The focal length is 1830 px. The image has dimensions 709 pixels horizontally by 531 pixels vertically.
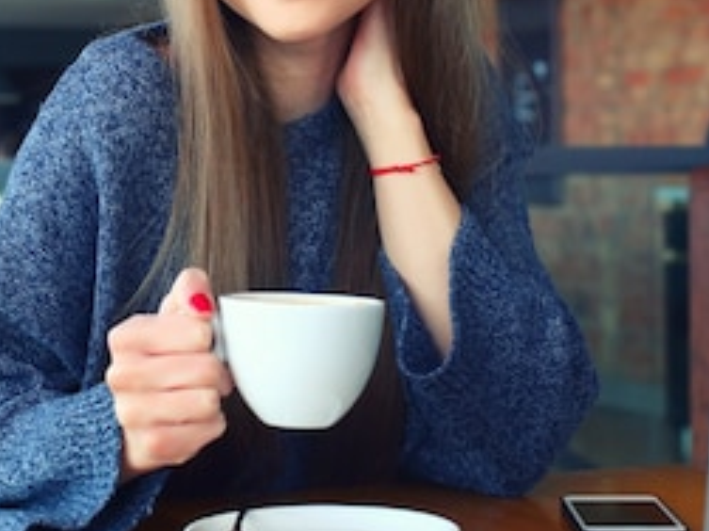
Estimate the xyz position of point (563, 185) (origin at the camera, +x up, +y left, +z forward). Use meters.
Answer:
(0.17, -0.43, 3.79)

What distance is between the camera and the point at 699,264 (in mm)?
3339

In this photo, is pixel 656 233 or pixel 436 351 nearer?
pixel 436 351

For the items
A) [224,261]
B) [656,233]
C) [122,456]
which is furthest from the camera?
[656,233]

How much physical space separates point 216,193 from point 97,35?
0.81ft

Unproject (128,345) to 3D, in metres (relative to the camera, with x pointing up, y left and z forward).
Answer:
(-0.05, 0.13, 1.07)

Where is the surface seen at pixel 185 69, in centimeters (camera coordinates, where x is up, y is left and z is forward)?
(14, 12, 131)

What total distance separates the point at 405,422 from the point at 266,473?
11 centimetres

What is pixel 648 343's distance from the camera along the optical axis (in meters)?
3.75

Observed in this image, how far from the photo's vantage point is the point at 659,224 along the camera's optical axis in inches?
146

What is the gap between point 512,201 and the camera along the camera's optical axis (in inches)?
56.4

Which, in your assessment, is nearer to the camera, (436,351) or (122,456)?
(122,456)

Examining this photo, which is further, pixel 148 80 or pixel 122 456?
pixel 148 80

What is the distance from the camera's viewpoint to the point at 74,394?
1.24 m

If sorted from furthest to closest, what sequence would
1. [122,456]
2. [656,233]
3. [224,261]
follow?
[656,233], [224,261], [122,456]

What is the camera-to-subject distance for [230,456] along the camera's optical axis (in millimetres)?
1363

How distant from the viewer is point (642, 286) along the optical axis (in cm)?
377

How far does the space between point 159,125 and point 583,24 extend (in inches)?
301

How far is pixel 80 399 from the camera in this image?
1.14m

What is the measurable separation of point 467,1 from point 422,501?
0.38 m

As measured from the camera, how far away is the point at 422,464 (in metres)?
1.37

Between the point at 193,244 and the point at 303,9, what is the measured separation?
0.19 metres

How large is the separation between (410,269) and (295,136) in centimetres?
15
